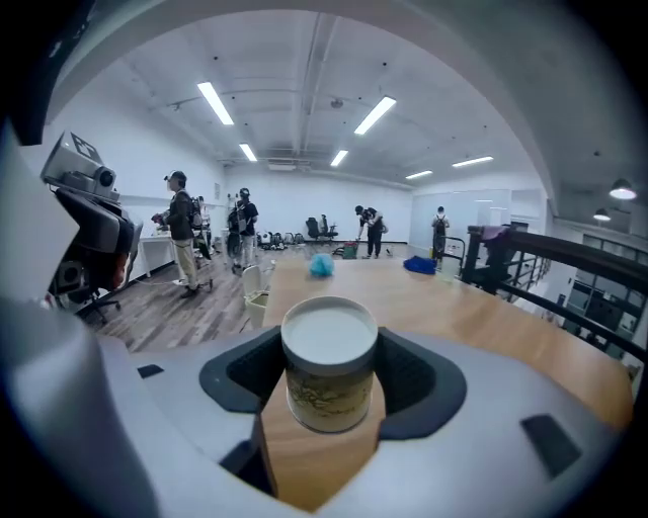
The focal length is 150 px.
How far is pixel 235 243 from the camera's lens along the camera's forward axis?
2494 millimetres

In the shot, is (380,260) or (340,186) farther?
(340,186)

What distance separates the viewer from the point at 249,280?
104.4cm

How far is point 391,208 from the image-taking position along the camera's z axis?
6.713 m

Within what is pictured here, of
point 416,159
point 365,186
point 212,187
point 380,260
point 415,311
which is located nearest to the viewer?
point 415,311

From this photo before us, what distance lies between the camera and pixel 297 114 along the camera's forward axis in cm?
280.7

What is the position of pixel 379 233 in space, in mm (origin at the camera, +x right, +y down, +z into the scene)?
(1188, -448, 3445)

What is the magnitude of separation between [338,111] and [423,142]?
2.891 meters

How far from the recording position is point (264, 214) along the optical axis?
18.529 ft

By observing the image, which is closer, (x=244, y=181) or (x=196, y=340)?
(x=196, y=340)

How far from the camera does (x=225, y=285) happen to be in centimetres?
206.4

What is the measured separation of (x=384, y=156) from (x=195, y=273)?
6549 mm

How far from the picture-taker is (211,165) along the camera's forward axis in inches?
151.37

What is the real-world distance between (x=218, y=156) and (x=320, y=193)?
403.5 centimetres

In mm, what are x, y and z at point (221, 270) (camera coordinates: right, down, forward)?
(-2097, 359, 2630)

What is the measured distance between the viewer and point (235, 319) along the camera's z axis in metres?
1.370

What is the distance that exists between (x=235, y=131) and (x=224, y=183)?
8.402 ft
